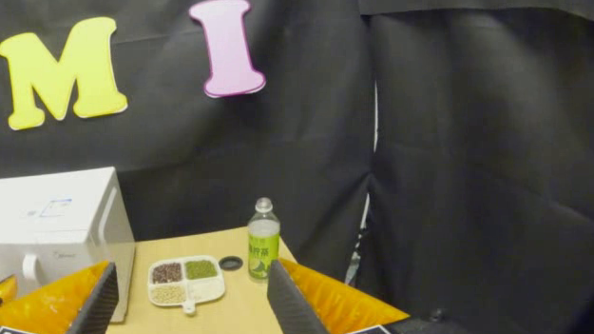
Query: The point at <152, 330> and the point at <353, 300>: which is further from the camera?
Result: The point at <152, 330>.
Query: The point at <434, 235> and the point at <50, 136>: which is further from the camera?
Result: The point at <434, 235>.
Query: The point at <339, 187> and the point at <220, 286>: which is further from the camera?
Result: The point at <339, 187>.
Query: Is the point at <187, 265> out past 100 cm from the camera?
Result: no
